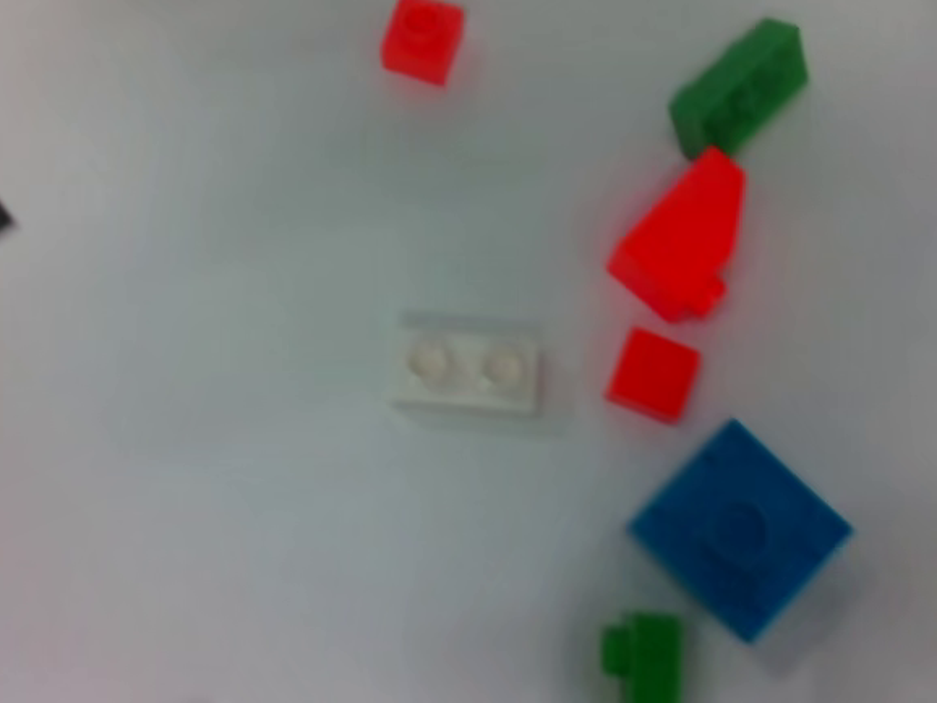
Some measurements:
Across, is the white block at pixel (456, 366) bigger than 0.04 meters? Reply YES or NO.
NO
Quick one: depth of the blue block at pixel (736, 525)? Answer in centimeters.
20 centimeters
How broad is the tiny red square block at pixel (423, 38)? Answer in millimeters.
16 millimeters
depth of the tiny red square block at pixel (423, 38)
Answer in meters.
0.23 meters
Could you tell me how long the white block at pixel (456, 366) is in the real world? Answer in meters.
0.03 meters
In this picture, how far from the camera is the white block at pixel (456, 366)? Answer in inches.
8 inches
